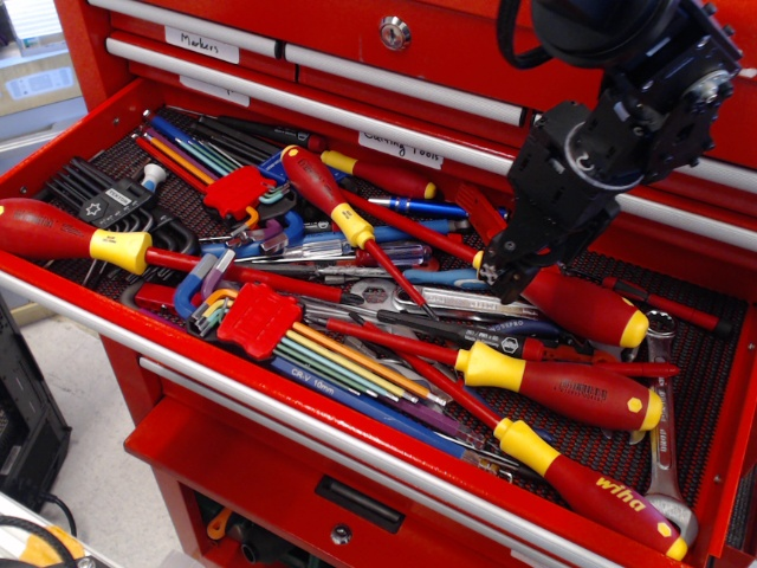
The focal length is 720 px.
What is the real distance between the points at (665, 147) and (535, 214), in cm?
8.4
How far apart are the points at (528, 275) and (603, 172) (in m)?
0.07
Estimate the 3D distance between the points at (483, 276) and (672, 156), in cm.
13.5
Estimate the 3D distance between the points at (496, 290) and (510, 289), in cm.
3.0
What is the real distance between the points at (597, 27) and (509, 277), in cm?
18.5
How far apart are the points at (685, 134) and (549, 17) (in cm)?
10.9
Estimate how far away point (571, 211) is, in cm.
35.5
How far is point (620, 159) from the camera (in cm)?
31.4
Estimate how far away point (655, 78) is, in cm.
25.4
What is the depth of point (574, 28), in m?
0.22
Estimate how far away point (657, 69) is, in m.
0.25
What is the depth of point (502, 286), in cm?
40.7
